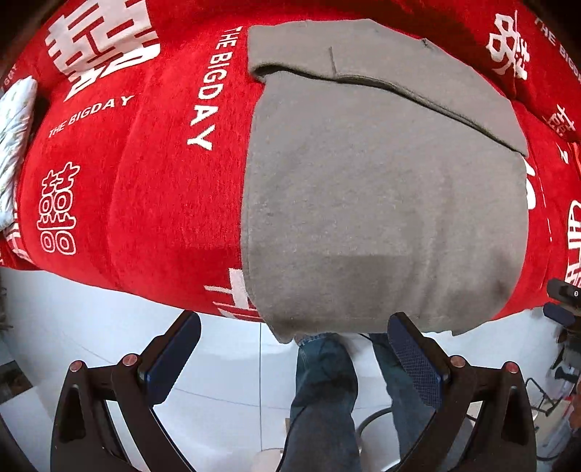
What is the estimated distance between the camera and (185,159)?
0.655ft

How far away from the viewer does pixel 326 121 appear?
7.81 inches

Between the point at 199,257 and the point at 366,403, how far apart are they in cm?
90.9

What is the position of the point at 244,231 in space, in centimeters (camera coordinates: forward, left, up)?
(19.3, 4.1, 1.6)

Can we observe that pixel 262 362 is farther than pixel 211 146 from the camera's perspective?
Yes

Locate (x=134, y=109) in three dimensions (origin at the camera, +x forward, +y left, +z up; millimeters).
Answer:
(225, 234, 210)

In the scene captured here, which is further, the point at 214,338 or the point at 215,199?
the point at 214,338

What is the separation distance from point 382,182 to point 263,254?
128mm

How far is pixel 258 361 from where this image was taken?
771 mm

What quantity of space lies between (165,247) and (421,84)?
36.4 cm

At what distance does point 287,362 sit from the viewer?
764mm

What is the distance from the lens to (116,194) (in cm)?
21.4

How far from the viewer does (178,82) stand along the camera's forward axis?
0.714 ft

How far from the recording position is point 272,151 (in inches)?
7.69

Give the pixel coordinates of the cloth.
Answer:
[14,145]

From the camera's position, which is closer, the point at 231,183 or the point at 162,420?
the point at 231,183

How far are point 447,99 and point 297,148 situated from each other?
223mm

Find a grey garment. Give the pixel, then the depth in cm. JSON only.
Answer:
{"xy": [381, 203], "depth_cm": 18.9}

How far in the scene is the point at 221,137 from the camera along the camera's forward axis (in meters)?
0.199
